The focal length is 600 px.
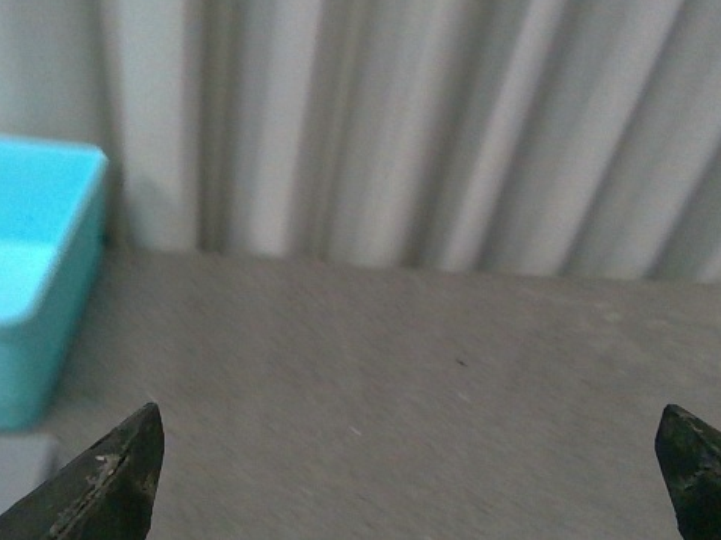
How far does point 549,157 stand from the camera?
628 mm

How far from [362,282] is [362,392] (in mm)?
159

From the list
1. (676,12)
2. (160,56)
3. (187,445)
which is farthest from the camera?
(676,12)

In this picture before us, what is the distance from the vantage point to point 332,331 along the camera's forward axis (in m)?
0.532

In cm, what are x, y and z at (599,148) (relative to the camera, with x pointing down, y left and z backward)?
(-12.1, -23.9, -60.6)

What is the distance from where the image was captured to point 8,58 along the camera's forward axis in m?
0.481

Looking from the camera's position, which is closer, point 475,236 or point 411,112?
point 411,112

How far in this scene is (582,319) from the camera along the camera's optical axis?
0.642 m

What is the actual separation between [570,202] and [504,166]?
9.6 centimetres

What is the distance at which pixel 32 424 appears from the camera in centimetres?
38.3

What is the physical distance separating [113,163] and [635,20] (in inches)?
19.42

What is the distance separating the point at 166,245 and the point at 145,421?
531mm

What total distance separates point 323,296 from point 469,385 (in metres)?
0.161

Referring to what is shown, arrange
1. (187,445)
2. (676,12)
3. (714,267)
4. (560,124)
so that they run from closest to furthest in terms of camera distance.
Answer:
(187,445), (676,12), (560,124), (714,267)

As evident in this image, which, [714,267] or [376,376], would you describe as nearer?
[376,376]

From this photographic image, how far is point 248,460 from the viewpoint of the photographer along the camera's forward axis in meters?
0.396

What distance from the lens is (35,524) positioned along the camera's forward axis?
69 mm

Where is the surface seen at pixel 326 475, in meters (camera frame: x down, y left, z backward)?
(0.139, 0.023, -0.400)

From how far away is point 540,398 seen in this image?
20.28 inches

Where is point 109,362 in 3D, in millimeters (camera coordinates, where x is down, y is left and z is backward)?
(69, 188, -443)

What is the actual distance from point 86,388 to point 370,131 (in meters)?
0.345

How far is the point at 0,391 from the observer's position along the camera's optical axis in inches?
13.94

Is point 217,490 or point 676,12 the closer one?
point 217,490
